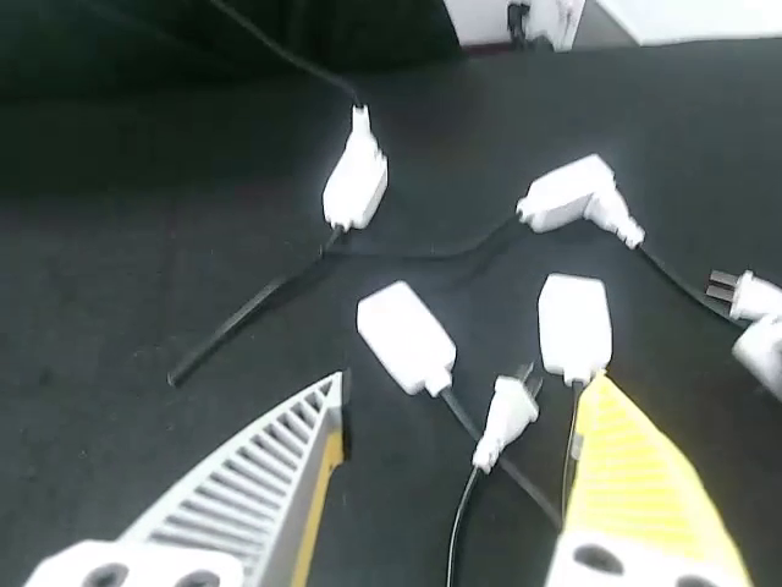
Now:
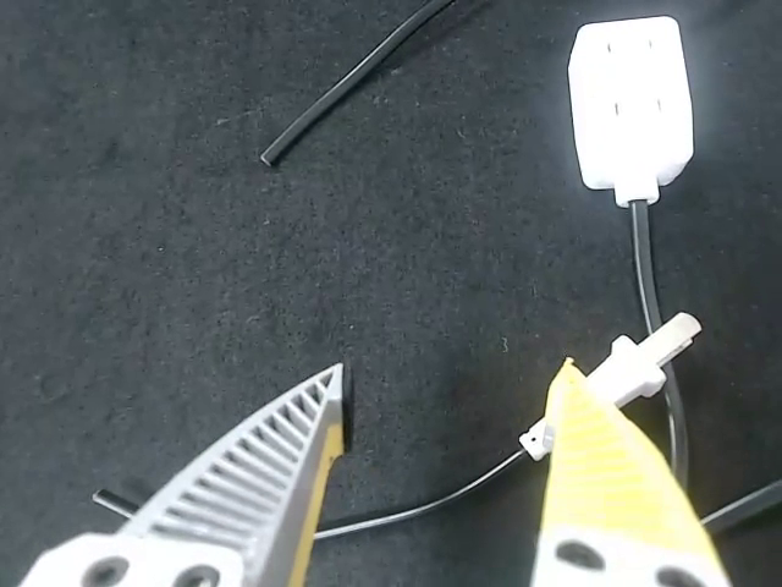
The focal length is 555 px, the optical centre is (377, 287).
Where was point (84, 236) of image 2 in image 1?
[18, 447]
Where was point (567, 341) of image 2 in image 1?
[387, 495]
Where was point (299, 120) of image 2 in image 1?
[198, 352]
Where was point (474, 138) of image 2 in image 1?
[321, 360]
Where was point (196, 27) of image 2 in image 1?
[119, 287]
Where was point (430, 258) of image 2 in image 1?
hidden
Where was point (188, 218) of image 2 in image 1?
[108, 427]
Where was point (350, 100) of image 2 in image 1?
[235, 337]
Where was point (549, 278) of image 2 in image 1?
[373, 452]
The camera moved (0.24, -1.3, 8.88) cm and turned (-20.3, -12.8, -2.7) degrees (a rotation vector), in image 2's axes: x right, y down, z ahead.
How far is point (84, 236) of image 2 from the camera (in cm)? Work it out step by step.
In image 1: (18, 447)
Lens distortion: small
With the camera's turn undone = (18, 447) rotated by (20.3, 12.8, 2.7) degrees = (180, 227)
Shift in x = 180 - 84 = 96 px
Pixels from centre = 180 - 377 = -197 px
Depth = (focal length * move right - pixels from centre * move ahead) / shift = (555 * 0.24 - (-197) * 8.88) / 96 = (133.2 - (-1749.36)) / 96 = 1882.56 / 96 = 19.6 cm
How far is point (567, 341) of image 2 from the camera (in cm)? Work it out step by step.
In image 1: (387, 495)
Lens distortion: small
With the camera's turn undone = (387, 495) rotated by (20.3, 12.8, 2.7) degrees = (505, 294)
Shift in x = 505 - 567 = -62 px
Pixels from centre = 505 - 377 = 128 px
Depth = (focal length * move right - pixels from centre * move ahead) / shift = (555 * 0.24 - 128 * 8.88) / (-62) = (133.2 - 1136.64) / (-62) = -1003.44 / (-62) = 16.2 cm
